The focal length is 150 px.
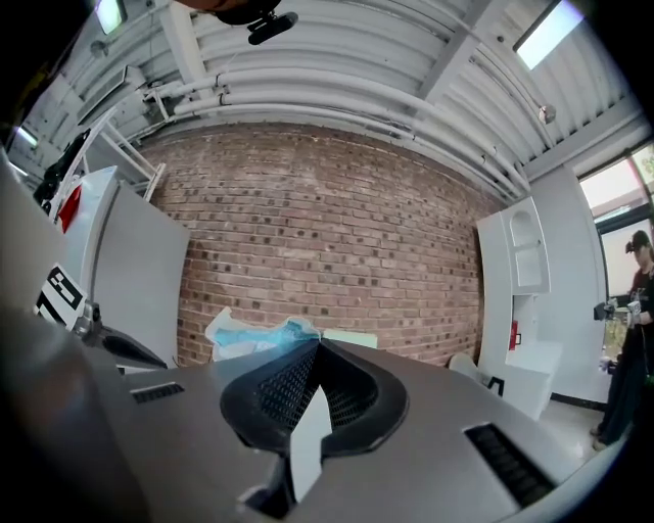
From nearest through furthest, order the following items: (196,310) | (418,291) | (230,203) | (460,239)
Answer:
1. (196,310)
2. (230,203)
3. (418,291)
4. (460,239)

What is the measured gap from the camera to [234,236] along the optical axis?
32.09 inches

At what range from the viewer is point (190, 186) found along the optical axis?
0.817 meters

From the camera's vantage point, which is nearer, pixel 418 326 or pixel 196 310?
pixel 196 310

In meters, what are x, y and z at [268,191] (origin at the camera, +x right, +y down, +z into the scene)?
(-0.351, -0.438, 0.892)

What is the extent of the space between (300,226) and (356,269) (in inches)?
16.08

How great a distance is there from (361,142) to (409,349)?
5.288ft

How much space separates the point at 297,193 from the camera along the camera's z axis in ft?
3.014

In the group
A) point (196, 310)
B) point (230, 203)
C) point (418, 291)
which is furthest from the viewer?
point (418, 291)

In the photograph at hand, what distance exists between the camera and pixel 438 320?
92.2 cm

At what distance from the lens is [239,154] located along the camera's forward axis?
910 millimetres

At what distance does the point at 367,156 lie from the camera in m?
1.070

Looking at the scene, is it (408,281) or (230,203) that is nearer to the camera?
(230,203)

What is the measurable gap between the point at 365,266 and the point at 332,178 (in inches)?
24.71

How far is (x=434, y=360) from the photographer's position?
865mm

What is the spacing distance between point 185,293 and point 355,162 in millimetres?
1429

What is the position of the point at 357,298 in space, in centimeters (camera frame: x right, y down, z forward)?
(18.7, 21.5, 86.3)

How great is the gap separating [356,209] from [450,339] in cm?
119.2

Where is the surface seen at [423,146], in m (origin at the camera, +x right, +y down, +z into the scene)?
(0.940, -1.089, 1.121)

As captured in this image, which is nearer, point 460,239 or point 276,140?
point 276,140

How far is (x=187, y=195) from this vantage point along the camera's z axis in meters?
0.804

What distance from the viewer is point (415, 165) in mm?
1151

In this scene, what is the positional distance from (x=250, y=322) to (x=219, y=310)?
194 millimetres
